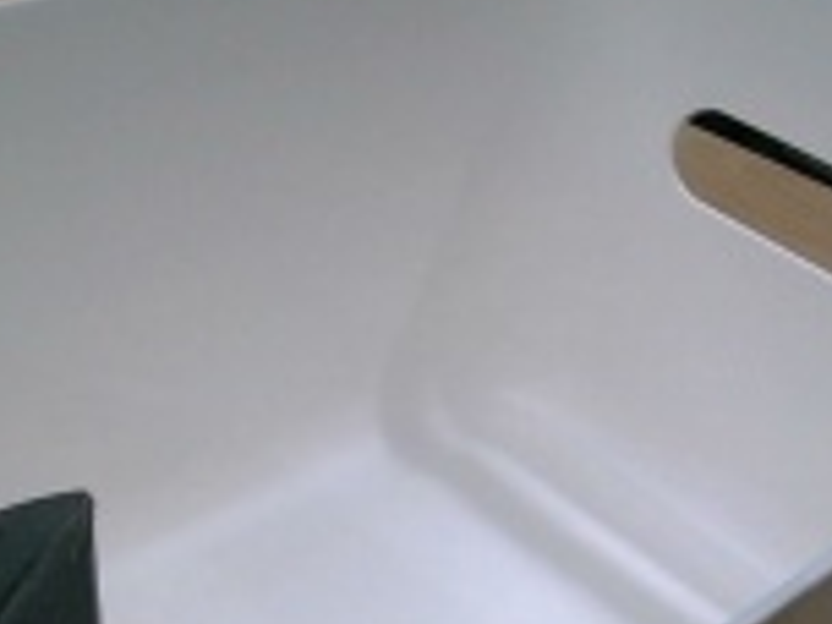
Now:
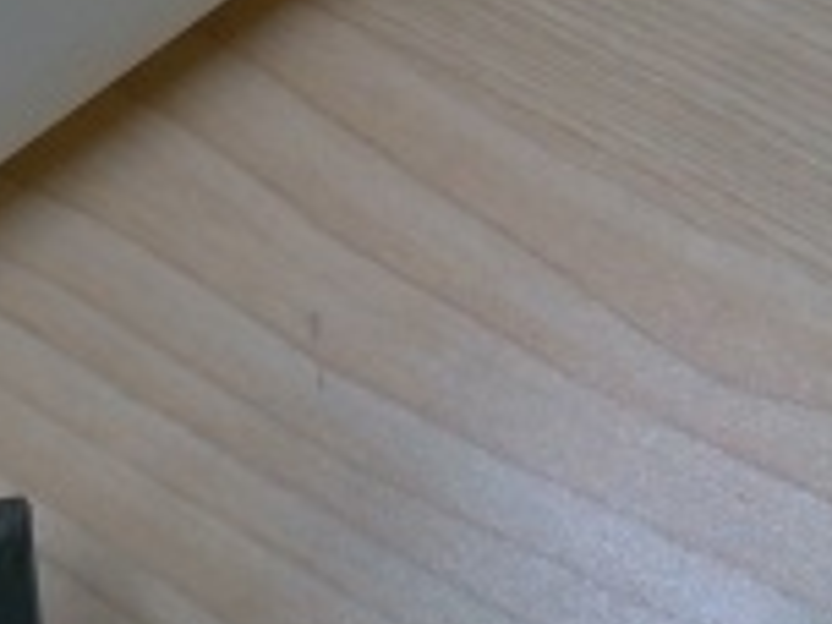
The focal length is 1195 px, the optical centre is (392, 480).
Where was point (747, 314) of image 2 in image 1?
out of view
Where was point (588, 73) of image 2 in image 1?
out of view
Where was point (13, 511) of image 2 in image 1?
on the gripper
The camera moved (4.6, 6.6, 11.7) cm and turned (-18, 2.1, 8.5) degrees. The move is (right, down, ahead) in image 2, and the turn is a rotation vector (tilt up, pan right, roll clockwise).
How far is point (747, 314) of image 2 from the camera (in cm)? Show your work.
In image 1: out of view, so can't triangulate
Depth ≈ 12.7 cm
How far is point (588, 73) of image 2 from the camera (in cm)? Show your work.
In image 1: out of view, so can't triangulate
Depth ≈ 14.3 cm
